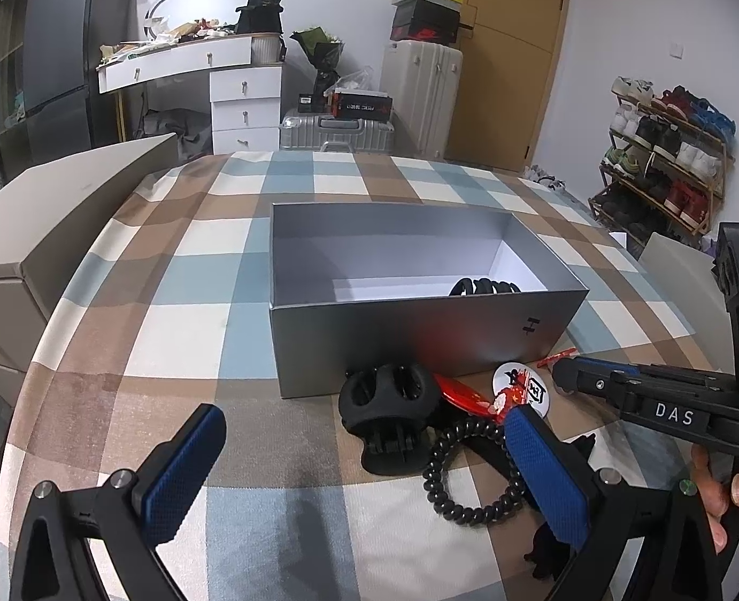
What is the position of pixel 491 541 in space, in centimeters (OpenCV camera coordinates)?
(5.8, 11.2, 11.6)

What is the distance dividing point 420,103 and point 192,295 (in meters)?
1.504

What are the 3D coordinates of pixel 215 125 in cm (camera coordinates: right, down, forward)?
(-72.7, -84.4, 129.0)

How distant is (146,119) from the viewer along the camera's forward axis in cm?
127.3

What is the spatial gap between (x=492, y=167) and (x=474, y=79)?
66.5 cm

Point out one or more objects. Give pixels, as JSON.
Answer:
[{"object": "coil hair tie", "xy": [471, 471]}]

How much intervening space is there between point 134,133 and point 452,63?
5.570 feet

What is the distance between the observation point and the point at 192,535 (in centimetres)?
10.1

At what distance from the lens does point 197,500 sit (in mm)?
114

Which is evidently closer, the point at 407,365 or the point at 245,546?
the point at 245,546

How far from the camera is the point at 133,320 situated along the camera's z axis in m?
0.186

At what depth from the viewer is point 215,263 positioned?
24.3 centimetres

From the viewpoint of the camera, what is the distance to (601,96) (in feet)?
4.342

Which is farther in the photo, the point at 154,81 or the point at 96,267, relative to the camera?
the point at 154,81

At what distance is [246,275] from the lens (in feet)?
0.779

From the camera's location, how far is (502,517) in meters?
0.126

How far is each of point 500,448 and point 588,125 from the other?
221.0cm

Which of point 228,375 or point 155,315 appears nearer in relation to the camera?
point 228,375
